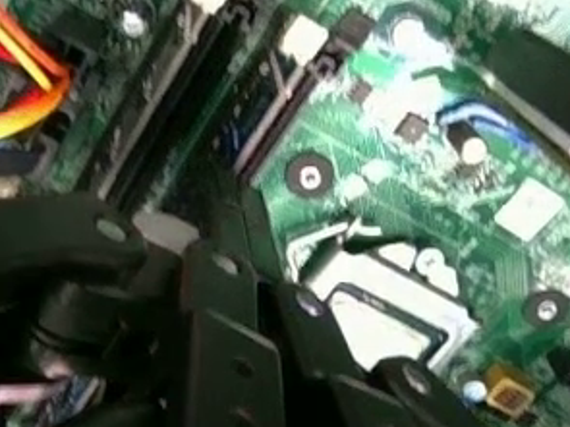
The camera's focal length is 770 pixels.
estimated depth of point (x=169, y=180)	18 centimeters
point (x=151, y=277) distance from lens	12 centimeters
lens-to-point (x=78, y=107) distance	17 centimeters
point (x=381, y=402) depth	11 centimeters
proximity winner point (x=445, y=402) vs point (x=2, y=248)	point (x=2, y=248)
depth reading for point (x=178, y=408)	8 centimeters
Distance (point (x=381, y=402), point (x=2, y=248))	5 centimeters
